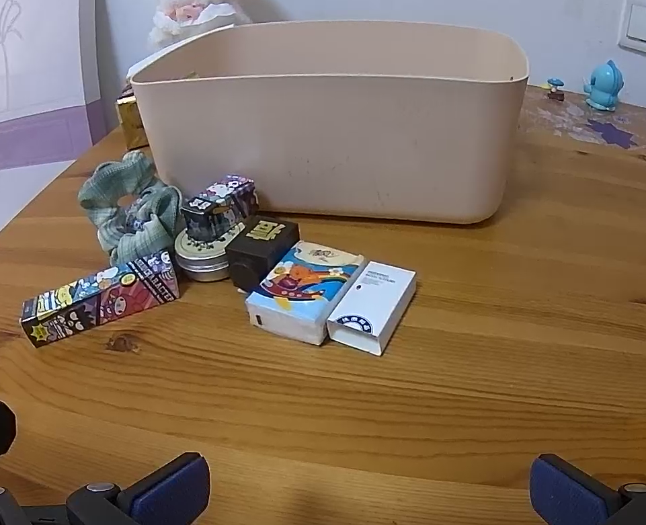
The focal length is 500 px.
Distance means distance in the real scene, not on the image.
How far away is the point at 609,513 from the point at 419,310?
0.226 metres

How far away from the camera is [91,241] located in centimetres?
40.6

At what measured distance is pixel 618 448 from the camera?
0.211m

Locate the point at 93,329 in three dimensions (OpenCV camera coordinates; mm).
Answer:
(-158, 40, 316)

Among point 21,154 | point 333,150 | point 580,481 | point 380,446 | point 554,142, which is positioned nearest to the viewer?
point 580,481

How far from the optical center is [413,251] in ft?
1.155

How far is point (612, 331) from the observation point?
27.7 cm

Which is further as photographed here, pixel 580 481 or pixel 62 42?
pixel 62 42

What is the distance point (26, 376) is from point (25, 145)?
68.7 centimetres

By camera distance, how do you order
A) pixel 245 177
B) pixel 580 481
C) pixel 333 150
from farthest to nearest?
pixel 245 177 → pixel 333 150 → pixel 580 481

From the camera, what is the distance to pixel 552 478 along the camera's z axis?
0.346ft

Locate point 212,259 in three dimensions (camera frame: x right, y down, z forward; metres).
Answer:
(-0.074, -0.003, 0.329)

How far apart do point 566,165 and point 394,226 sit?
8.56 inches

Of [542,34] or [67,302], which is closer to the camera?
[67,302]

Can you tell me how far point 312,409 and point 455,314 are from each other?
109 mm

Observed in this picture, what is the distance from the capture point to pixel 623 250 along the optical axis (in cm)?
34.4

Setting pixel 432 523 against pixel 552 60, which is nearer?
pixel 432 523

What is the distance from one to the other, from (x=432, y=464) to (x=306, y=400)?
75 mm

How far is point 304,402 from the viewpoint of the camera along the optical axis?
25.6 centimetres

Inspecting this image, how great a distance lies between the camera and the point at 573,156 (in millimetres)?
477

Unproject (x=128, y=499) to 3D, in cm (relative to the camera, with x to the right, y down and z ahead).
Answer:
(-4.2, 4.7, 9.0)

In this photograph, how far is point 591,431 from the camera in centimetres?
22.1

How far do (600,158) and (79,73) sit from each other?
757 millimetres
